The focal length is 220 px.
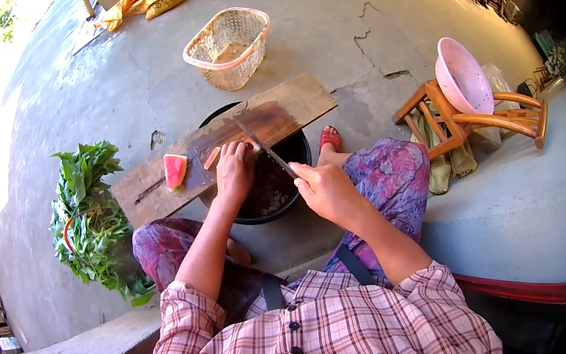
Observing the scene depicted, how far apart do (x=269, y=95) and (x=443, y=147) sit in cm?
74.0

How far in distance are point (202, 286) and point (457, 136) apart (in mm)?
932

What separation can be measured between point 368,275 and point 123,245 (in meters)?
0.711

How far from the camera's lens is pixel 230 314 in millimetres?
360

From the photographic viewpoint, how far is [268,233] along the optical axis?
839 mm

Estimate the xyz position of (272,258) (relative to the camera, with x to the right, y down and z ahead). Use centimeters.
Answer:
(-3.9, 32.6, 84.1)

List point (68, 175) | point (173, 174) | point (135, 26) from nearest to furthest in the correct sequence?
point (173, 174)
point (68, 175)
point (135, 26)

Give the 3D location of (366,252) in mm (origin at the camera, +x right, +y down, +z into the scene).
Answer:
(183, 162, 432)

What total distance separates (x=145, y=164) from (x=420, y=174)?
0.650m

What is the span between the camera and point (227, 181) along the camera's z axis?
41.4 centimetres

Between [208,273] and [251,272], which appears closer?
[208,273]

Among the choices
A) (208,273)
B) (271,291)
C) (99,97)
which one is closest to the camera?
(208,273)

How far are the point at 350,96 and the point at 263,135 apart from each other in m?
0.670

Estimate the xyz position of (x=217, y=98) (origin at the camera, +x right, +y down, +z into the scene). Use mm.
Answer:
(-306, -375, 967)

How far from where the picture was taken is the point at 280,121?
1.695 ft

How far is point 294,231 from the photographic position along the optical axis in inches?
32.72

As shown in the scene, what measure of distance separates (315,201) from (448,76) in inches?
27.89

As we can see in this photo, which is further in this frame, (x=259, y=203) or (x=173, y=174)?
(x=259, y=203)

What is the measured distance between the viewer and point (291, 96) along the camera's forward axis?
532mm

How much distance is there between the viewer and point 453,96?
588 millimetres

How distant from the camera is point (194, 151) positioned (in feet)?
1.609

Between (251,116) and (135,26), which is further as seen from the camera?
(135,26)

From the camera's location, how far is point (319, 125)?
0.959 m
